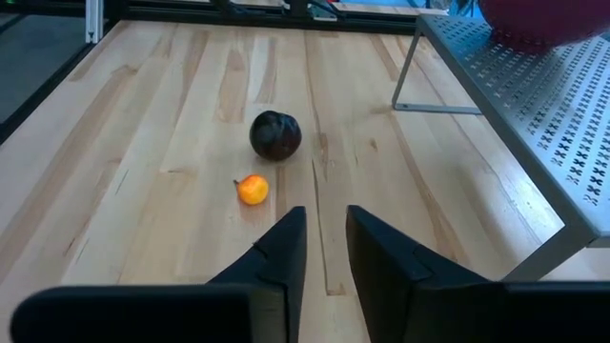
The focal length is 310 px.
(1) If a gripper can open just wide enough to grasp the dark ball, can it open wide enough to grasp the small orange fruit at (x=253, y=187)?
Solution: Yes
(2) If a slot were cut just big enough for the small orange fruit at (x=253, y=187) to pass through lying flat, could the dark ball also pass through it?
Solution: No
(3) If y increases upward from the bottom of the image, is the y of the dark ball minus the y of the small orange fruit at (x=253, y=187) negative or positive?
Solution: Positive
